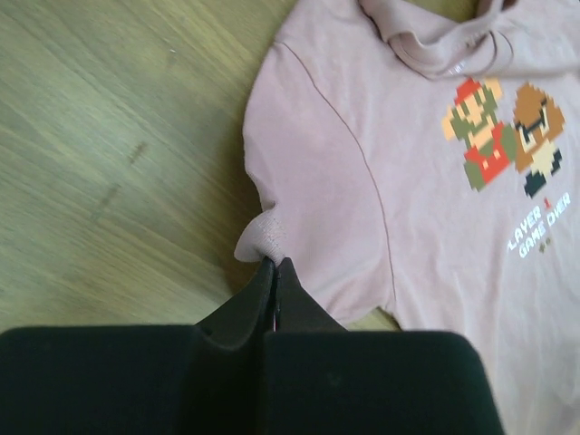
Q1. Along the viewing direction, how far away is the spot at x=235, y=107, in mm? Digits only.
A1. 229

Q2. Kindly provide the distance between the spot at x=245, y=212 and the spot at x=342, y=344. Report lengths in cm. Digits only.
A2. 20.7

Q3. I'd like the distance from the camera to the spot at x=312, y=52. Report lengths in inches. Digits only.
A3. 9.7

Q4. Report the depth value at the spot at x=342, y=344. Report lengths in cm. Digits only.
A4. 3.2

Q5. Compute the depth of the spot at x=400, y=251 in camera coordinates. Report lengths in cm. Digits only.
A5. 29.7

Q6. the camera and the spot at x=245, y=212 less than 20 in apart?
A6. yep

